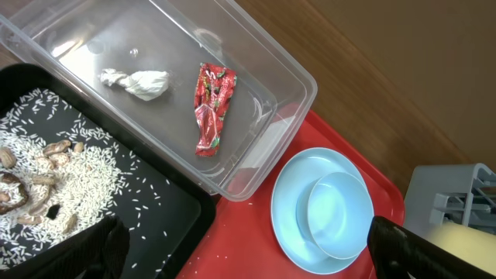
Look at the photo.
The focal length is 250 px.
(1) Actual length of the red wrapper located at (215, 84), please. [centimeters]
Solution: Looks like 13.3 cm.
